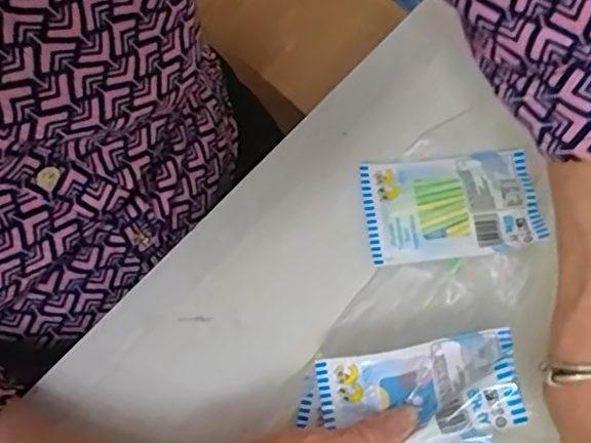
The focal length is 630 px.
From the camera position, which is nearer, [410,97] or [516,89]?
[516,89]

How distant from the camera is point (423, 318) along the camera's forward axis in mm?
362

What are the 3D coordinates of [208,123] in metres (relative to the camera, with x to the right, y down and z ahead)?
(-0.061, -0.069, 0.442)

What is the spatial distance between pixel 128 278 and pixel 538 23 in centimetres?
28.6

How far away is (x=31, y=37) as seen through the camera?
0.248 m

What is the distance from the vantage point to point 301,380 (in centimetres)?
35.1

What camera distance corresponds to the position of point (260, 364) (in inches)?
14.13

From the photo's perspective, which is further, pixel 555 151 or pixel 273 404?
pixel 273 404

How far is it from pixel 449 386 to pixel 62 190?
226 mm

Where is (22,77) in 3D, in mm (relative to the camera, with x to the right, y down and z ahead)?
(-112, -59, 257)

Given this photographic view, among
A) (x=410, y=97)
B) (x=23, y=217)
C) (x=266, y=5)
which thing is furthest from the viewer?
(x=266, y=5)

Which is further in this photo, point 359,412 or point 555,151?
point 359,412

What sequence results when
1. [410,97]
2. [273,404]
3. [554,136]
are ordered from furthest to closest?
[410,97]
[273,404]
[554,136]

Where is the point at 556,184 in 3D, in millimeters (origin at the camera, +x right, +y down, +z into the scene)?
(120, -17, 287)

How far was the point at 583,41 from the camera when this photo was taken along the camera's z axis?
26.2 centimetres

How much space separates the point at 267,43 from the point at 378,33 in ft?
0.327

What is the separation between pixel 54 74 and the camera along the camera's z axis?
26.9 centimetres

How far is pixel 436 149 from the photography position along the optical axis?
0.394 metres

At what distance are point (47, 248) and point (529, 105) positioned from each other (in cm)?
25.3

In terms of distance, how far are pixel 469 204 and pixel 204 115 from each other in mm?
191

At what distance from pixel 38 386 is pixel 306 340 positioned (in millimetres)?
153

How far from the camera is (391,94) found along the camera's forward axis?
40.0cm

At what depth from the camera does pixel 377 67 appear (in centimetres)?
40.1
